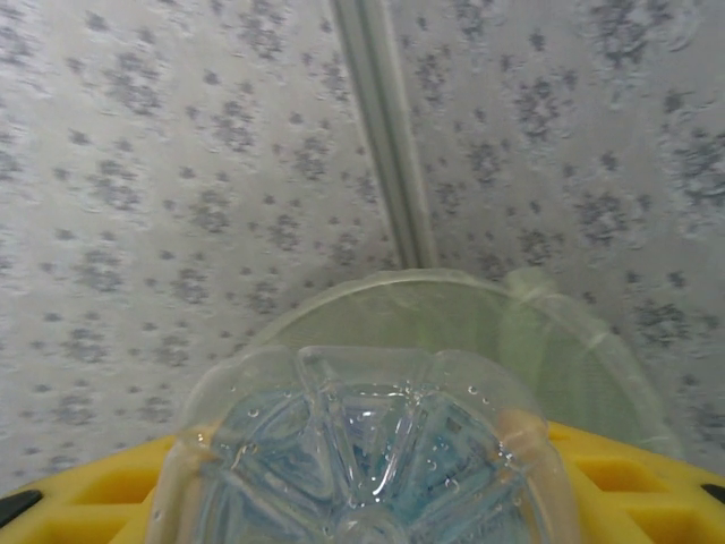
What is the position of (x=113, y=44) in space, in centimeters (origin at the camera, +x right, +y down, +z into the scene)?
(-18.9, -17.2, 33.1)

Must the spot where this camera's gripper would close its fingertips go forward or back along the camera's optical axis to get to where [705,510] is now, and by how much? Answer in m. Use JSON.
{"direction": "back", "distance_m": 0.036}

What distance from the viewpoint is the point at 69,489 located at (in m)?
0.064

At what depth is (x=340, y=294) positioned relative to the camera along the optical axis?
1.064 ft

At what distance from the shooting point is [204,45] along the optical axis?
1.185 ft

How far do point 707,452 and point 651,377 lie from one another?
0.066 m

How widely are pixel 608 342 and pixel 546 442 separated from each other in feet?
0.628

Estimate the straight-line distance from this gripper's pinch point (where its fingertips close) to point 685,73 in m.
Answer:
0.231

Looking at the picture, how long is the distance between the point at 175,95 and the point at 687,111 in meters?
0.360

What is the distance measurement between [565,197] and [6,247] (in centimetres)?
44.7

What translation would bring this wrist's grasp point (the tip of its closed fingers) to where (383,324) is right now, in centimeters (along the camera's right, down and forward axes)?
(1.4, 0.5, 24.9)

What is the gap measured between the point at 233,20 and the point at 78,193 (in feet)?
0.637

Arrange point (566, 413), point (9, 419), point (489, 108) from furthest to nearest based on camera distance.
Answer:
point (9, 419) → point (489, 108) → point (566, 413)

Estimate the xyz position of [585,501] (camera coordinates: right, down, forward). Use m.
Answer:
(0.031, 0.032, 0.062)

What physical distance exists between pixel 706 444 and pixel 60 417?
59.8cm

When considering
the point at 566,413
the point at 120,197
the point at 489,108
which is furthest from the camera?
the point at 120,197

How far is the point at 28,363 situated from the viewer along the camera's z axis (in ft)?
1.377

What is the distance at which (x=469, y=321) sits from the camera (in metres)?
0.322

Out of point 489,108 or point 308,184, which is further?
point 308,184

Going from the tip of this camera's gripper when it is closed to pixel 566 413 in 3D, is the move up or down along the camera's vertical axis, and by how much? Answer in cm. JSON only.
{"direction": "down", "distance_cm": 5.6}

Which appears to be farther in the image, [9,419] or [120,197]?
[9,419]

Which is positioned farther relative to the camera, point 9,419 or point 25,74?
point 9,419

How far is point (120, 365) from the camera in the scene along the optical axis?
472mm

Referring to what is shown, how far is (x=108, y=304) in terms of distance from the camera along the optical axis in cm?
43.1

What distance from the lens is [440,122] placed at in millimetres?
405

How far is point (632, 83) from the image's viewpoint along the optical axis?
23.3 centimetres

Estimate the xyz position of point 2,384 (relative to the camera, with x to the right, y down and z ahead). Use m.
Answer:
(-0.344, 0.107, 0.418)
